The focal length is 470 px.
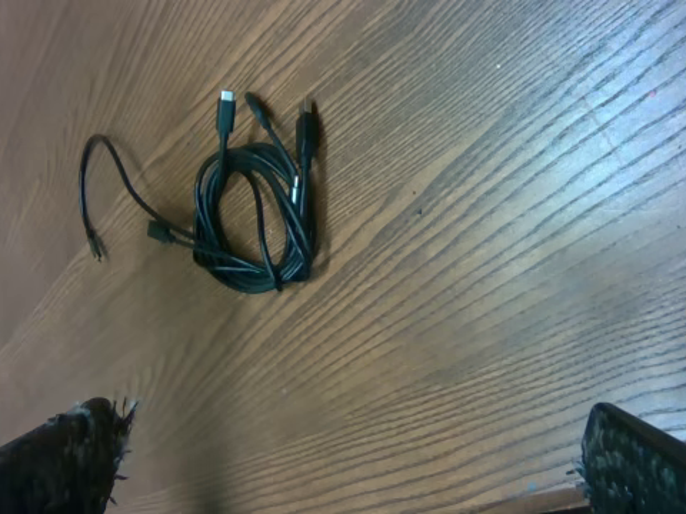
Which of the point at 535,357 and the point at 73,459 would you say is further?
the point at 535,357

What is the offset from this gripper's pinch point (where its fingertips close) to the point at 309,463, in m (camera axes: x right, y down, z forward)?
(-0.029, 0.127, 0.269)

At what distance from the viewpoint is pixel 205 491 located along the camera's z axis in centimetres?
45.8

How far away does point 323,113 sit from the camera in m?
0.311

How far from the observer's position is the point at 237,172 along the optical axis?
0.363 metres

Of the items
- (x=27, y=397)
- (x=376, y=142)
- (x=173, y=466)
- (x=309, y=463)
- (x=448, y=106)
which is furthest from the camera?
(x=27, y=397)

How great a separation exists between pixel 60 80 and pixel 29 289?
29.9 cm

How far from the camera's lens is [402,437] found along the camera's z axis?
307 mm

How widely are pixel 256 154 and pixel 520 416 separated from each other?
0.244 m

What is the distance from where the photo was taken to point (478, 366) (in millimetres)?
269

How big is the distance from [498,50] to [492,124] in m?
0.038

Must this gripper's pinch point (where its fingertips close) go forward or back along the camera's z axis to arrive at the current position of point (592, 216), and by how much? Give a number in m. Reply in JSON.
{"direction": "forward", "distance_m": 0.127}

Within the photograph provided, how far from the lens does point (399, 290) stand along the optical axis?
0.294 meters

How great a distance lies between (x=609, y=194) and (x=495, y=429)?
0.477 feet

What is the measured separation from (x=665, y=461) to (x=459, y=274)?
7.90 inches

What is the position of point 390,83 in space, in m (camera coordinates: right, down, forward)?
(0.029, -0.105, 0.277)

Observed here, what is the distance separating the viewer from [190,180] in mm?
404

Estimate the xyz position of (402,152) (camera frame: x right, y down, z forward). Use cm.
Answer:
(3.6, -6.4, 27.9)

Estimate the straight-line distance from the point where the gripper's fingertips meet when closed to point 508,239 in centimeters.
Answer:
18.1

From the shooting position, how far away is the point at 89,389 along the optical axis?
57.9 cm

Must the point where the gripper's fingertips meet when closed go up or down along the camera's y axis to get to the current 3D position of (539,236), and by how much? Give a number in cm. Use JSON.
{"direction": "up", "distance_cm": 4.5}

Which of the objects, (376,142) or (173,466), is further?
(173,466)

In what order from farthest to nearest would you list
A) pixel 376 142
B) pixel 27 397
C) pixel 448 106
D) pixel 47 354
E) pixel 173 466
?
pixel 27 397 > pixel 47 354 > pixel 173 466 > pixel 376 142 > pixel 448 106

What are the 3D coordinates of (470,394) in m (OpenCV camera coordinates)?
(0.076, 0.082, 0.274)

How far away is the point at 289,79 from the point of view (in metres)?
0.324

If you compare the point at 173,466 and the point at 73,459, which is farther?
the point at 173,466

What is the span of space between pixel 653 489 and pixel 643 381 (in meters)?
0.175
